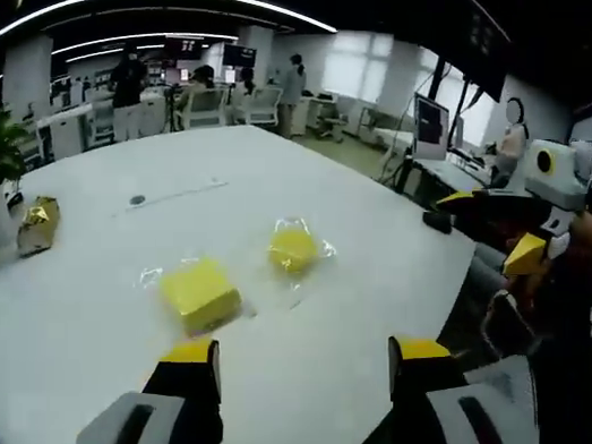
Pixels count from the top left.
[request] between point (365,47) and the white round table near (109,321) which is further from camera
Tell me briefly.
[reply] I'd go with point (365,47).
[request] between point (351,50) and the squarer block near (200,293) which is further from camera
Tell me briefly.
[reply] I'd go with point (351,50).
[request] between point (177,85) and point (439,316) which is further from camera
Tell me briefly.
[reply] I'd go with point (177,85).
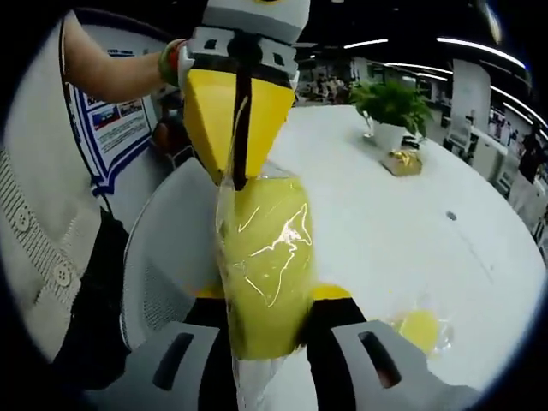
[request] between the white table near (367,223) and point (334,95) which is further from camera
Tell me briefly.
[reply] I'd go with point (334,95).
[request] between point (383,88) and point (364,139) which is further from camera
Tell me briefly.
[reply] I'd go with point (364,139).
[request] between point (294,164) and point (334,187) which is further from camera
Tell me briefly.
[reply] I'd go with point (294,164).
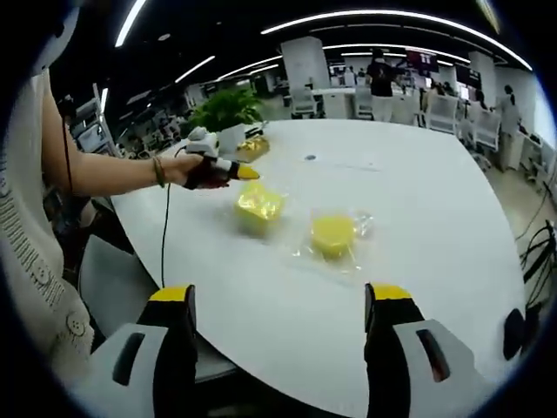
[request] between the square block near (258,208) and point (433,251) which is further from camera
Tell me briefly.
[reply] I'd go with the square block near (258,208).
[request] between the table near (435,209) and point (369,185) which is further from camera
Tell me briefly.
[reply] I'd go with point (369,185).
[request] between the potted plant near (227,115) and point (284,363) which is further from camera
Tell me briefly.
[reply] I'd go with the potted plant near (227,115).
